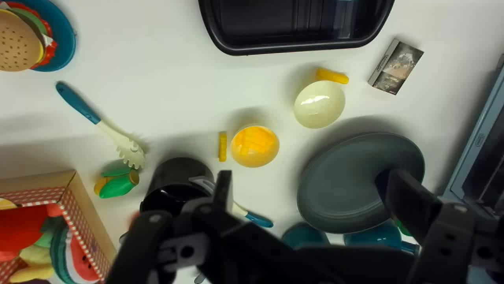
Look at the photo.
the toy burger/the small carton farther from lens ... the small carton
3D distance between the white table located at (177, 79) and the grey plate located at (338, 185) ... 37cm
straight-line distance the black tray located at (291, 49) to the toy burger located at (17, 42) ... 32cm
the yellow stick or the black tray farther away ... the yellow stick
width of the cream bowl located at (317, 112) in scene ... 8cm
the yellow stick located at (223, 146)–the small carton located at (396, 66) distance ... 30cm
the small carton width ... 5cm
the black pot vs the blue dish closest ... the blue dish
